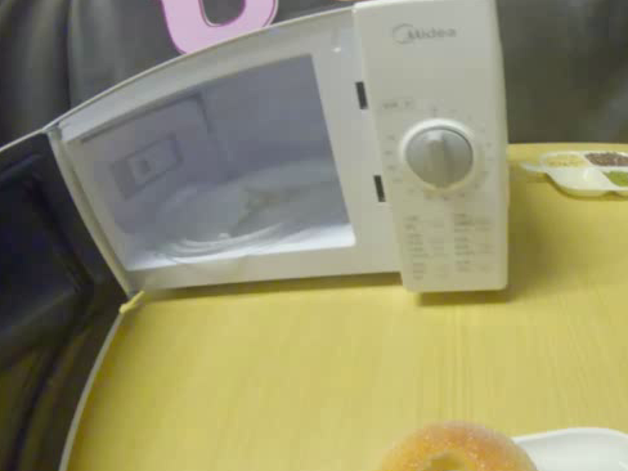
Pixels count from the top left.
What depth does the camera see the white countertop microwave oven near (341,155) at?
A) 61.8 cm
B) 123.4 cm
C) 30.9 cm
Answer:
C
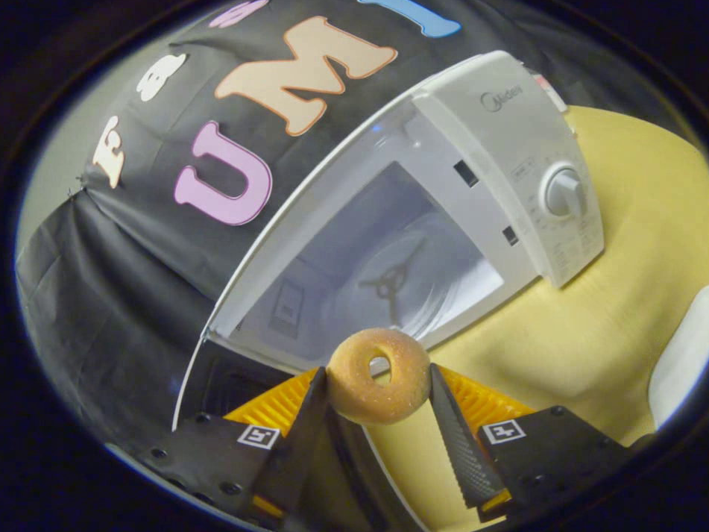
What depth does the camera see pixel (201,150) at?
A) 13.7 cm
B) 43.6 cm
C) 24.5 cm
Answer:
B
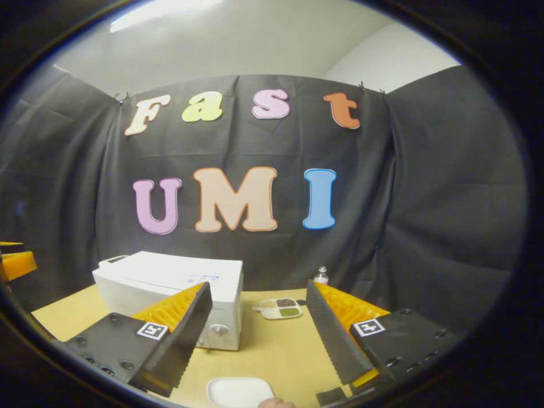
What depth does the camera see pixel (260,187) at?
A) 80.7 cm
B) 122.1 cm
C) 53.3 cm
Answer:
A
